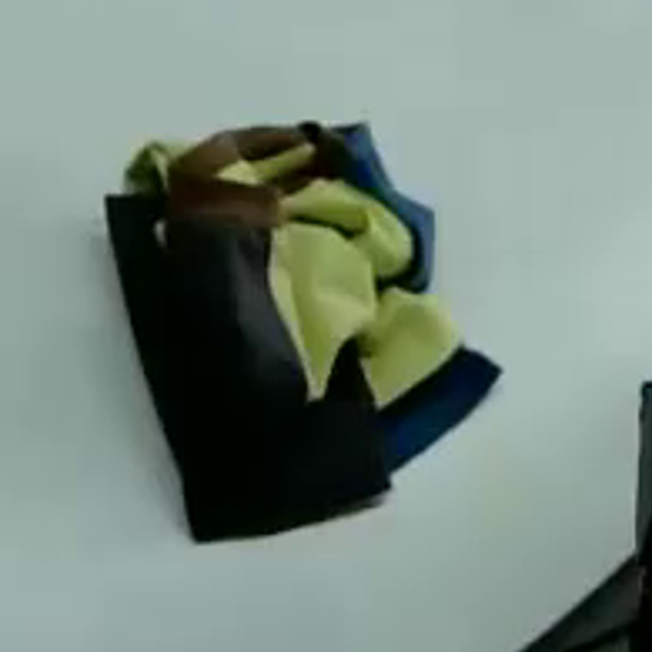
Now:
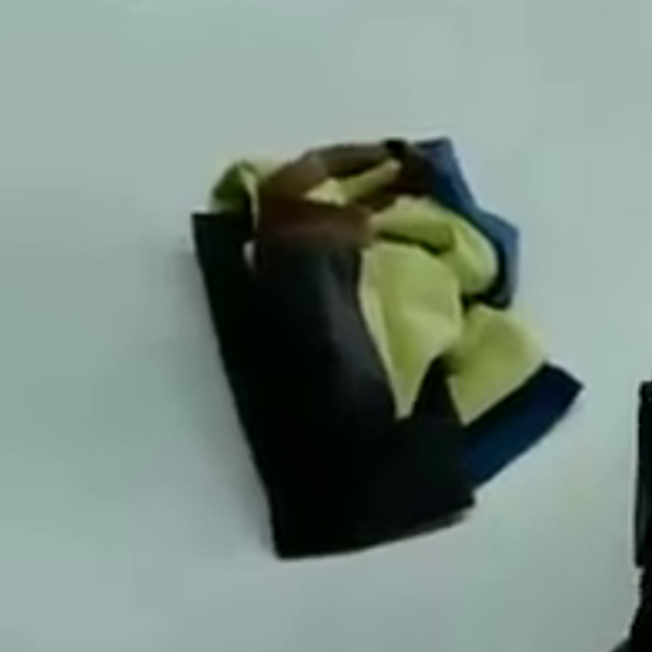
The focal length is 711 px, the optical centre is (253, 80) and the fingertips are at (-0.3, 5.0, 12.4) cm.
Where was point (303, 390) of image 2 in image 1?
[214, 372]
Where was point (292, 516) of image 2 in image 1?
[206, 499]
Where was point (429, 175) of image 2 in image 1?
[344, 159]
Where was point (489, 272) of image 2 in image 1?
[404, 255]
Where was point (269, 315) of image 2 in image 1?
[180, 297]
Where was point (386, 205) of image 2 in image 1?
[299, 187]
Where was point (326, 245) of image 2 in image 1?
[235, 226]
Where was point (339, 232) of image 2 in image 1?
[249, 213]
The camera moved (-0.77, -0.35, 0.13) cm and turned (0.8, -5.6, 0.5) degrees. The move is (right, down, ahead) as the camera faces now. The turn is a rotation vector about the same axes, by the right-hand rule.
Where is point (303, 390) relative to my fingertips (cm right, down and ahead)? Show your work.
Match in image 1: (214, 372)
Lens distortion: too large to triangulate
Estimated depth ≈ 25.3 cm
Right of the camera ≈ 1.9 cm
Down from the camera ≈ 11.9 cm
Offset = (right, down, depth) − fingertips = (1.9, 11.9, 25.3) − (-0.3, 5.0, 12.4) = (2.2, 6.9, 12.9) cm
Between the fingers? no
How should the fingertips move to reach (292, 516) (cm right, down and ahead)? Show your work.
Match in image 1: (206, 499)
Lens distortion: too large to triangulate
Estimated depth ≈ 23.4 cm
Right of the camera ≈ 1.5 cm
Down from the camera ≈ 16.6 cm
Offset = (right, down, depth) − fingertips = (1.5, 16.6, 23.4) − (-0.3, 5.0, 12.4) = (1.8, 11.6, 11.0) cm
Between the fingers? no
